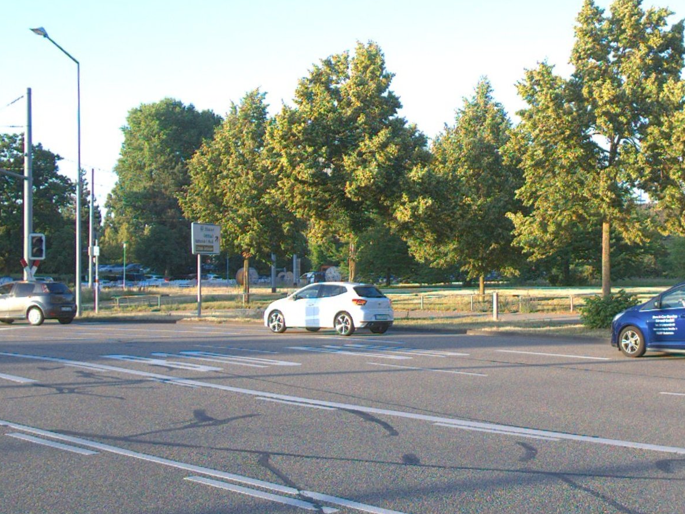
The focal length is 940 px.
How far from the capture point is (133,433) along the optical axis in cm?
941

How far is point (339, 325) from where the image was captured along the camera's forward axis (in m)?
26.2

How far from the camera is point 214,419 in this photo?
10.3 m

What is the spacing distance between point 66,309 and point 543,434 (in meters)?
25.9

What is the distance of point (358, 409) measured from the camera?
10.8m

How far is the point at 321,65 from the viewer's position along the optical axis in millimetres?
34374

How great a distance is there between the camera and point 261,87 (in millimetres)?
46400

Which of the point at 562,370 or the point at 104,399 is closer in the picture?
the point at 104,399

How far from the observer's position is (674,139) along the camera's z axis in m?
24.3

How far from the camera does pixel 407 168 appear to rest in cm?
3320

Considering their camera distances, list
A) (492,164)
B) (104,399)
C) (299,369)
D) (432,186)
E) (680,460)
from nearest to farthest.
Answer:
(680,460), (104,399), (299,369), (432,186), (492,164)

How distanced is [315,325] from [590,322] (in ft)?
25.7

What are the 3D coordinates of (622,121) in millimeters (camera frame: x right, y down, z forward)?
(7528, -3479, 24785)

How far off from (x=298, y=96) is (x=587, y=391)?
74.4 ft

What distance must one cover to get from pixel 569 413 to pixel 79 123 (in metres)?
30.9

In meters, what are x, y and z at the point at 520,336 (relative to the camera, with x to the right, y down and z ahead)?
(4.90, 2.09, 25.65)

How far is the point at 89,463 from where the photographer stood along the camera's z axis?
7790 mm

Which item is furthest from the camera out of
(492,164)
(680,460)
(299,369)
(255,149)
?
(255,149)

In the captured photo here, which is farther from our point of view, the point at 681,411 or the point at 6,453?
the point at 681,411

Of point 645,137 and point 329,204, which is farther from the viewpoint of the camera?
point 329,204

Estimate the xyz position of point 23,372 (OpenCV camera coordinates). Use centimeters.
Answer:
(-510, 177, 1562)

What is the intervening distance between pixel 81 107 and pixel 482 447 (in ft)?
107

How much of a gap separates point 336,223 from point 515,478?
26559 mm
